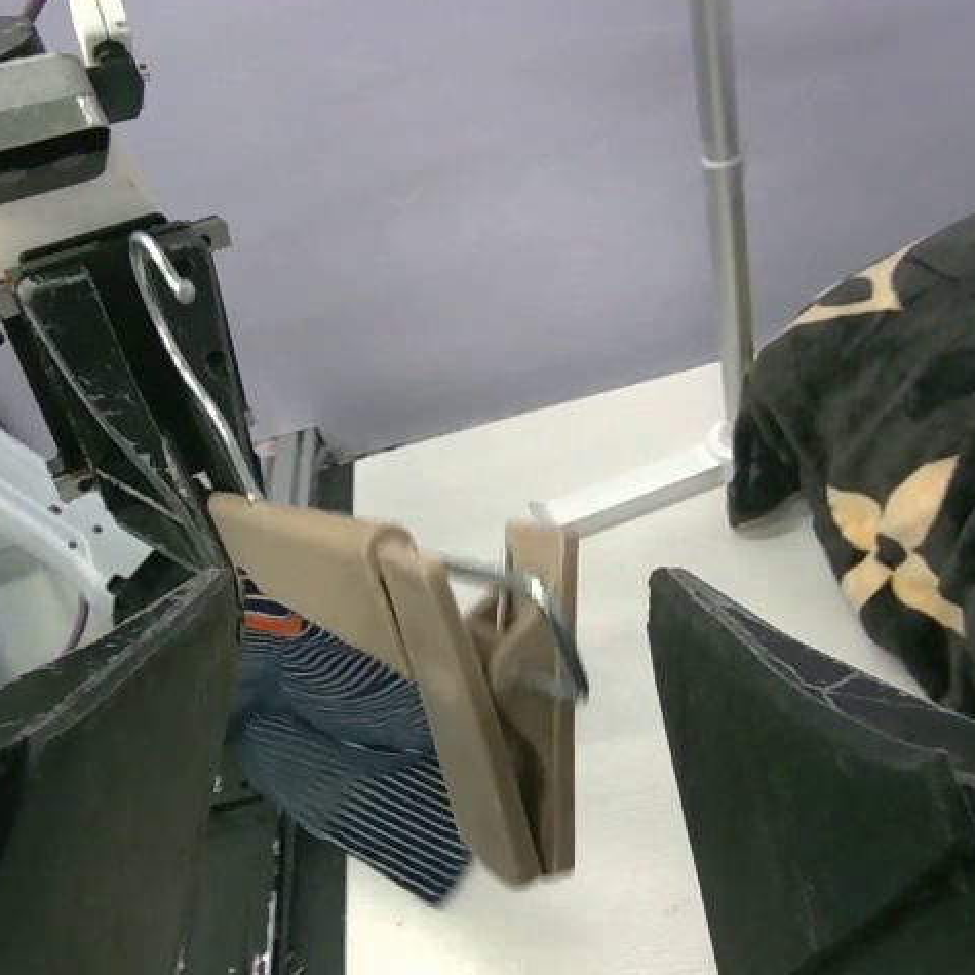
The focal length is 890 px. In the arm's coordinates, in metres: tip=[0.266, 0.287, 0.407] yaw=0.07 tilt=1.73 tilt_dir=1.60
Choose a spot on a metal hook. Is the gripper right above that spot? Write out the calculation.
Metal hook: at (144, 247)
Where the gripper would land: (442, 585)
Gap right in the image ≈ -0.101 m
Gap up in the image ≈ 0.165 m
Image right, in the arm's axes = (cos(yaw), sin(yaw)) = (cos(0.07), sin(0.07)) = (0.998, 0.070)
Image up, in the arm's axes = (-sin(yaw), cos(yaw)) = (-0.070, 0.998)
Move = gap right * image right + gap up * image up = -0.101 * (0.998, 0.070) + 0.165 * (-0.070, 0.998) = (-0.112, 0.158) m
Target = tip + move = (0.266, 0.287) + (-0.112, 0.158) = (0.154, 0.445) m
Length of the move = sqrt((-0.112)^2 + 0.158^2) = 0.194 m
Lined up (within 0.02 m)? 0.194 >= 0.02, so no
